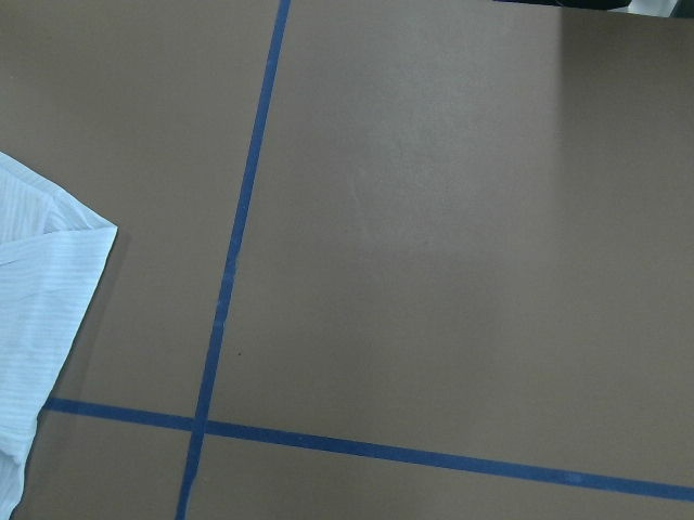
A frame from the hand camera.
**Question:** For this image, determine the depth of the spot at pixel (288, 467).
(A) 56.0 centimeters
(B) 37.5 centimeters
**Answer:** B

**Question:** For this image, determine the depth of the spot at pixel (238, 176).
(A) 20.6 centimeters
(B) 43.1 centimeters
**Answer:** B

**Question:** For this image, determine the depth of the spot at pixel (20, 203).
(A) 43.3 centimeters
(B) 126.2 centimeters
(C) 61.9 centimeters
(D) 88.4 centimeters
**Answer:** A

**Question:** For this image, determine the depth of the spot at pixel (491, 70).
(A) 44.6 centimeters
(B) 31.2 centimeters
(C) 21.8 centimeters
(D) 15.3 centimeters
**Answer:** A

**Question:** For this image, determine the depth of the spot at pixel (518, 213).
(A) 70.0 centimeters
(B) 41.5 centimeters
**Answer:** B

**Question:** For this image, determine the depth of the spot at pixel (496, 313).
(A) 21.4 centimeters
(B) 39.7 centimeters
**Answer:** B

